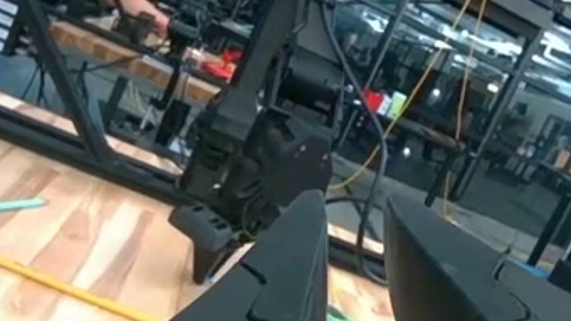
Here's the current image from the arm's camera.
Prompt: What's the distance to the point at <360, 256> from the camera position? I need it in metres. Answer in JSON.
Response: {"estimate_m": 0.861}

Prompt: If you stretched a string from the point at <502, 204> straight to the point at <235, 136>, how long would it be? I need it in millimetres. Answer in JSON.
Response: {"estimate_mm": 4352}

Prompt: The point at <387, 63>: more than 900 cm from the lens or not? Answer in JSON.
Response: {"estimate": false}

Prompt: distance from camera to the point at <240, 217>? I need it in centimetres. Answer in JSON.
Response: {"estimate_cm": 57.5}

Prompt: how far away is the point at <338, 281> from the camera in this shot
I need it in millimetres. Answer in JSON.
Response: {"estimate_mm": 784}

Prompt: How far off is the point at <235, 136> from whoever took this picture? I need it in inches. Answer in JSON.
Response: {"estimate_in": 29.2}

